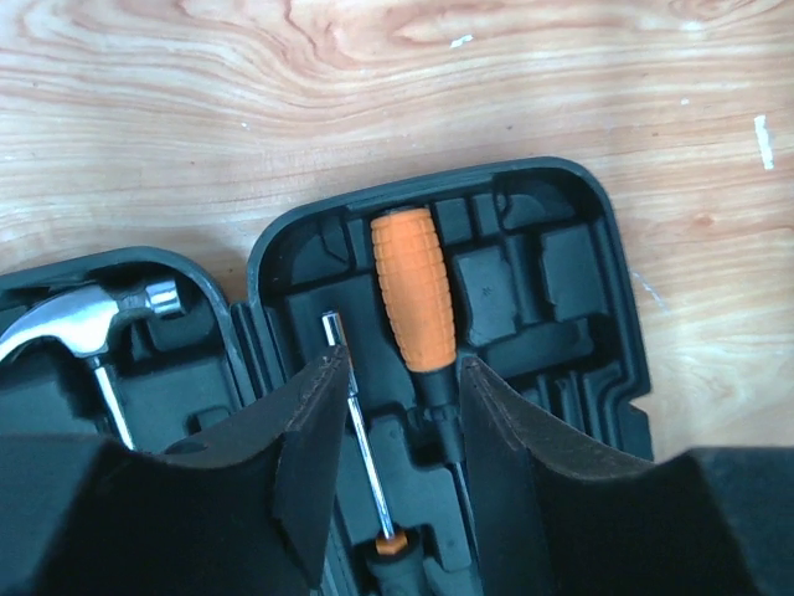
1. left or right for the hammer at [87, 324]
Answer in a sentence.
The lateral correction needed for the hammer at [87, 324] is to the left.
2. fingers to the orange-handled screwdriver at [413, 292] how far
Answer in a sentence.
The straight-line distance between the gripper tips and the orange-handled screwdriver at [413, 292] is 4.1 centimeters.
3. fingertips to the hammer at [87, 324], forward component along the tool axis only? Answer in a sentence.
The approach-axis offset between the TCP and the hammer at [87, 324] is 2.0 centimeters.
